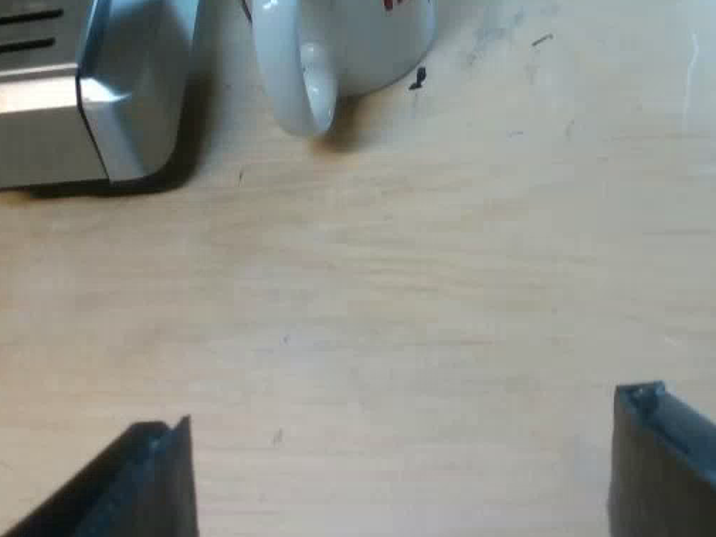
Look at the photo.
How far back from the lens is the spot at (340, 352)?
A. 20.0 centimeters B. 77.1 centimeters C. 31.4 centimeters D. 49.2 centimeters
C
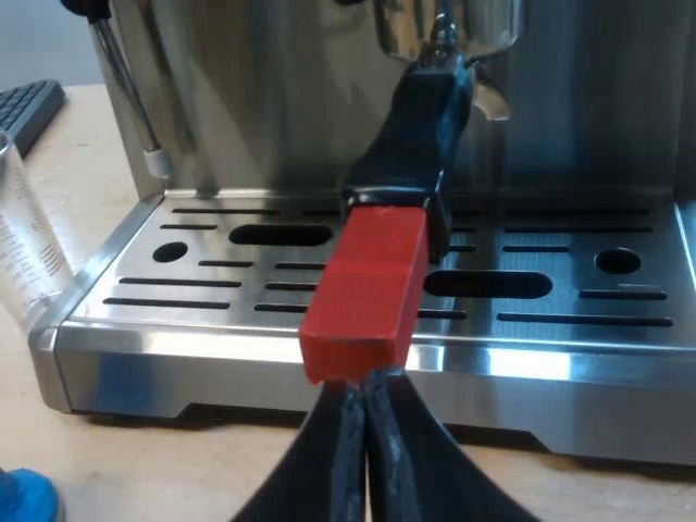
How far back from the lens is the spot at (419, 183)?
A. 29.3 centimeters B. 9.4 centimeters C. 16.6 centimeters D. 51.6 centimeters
C
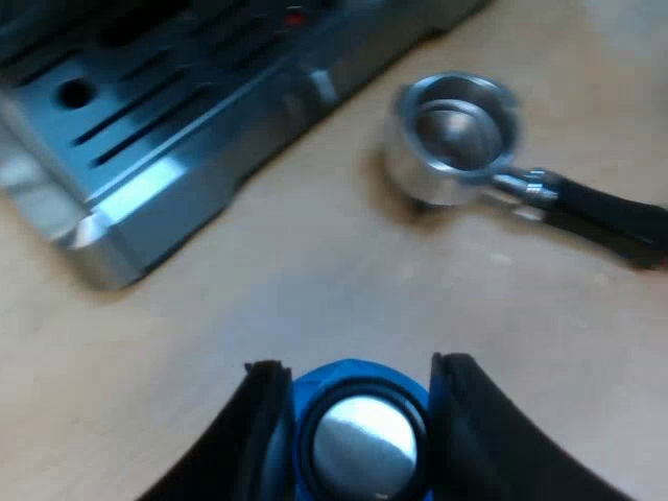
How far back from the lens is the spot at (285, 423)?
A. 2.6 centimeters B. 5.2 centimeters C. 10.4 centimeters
C
